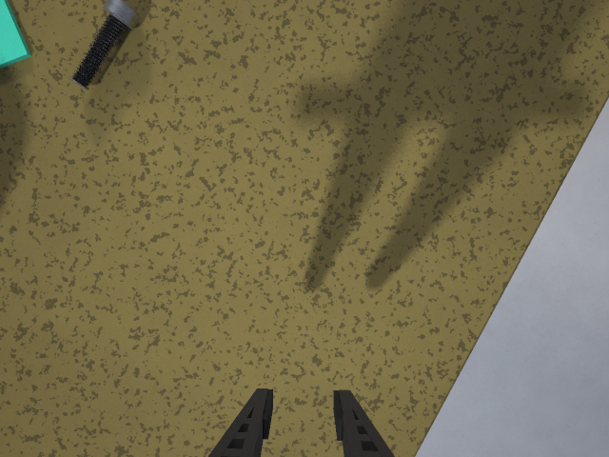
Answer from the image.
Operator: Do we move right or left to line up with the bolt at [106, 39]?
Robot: Left.
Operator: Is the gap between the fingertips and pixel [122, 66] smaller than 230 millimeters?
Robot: Yes.
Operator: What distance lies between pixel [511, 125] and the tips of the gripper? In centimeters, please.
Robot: Around 14 centimeters.
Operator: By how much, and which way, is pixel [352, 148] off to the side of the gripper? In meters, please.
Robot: Right 0.02 meters.
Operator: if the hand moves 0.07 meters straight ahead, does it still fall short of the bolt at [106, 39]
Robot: No.
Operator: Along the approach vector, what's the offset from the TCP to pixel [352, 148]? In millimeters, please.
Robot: Around 44 millimeters.
